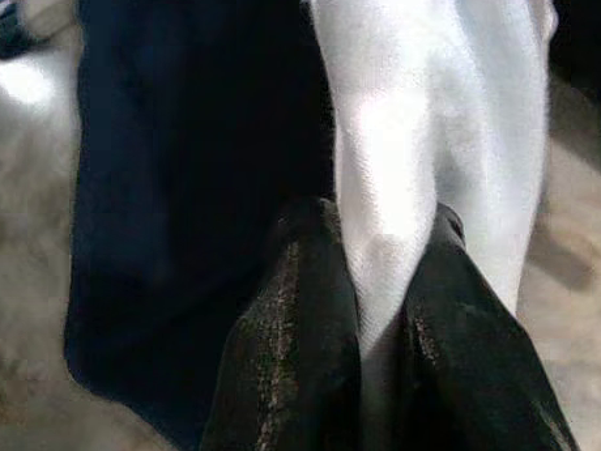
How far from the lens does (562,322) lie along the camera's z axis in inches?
32.08

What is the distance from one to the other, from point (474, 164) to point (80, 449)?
101.8 centimetres

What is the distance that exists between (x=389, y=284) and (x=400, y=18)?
0.036 meters

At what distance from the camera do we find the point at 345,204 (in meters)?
0.070

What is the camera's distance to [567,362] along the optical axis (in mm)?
782

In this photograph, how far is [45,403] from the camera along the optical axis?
101.3 cm

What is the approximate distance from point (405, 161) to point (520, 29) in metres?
0.060

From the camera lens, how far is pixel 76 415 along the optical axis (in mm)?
980

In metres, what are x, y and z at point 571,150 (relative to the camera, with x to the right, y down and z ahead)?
(0.511, -0.140, 0.958)

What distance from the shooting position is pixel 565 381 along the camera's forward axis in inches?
30.35

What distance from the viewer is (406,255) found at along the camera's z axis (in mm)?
65

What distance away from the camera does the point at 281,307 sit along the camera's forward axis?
61 mm

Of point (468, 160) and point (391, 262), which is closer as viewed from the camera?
point (391, 262)

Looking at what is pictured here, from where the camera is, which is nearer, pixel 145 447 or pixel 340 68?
pixel 340 68

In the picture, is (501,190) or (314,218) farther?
(501,190)

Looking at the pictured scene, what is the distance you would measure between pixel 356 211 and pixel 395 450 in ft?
0.102

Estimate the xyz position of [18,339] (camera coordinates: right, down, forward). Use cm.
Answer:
(-57.9, 23.3, 111.9)
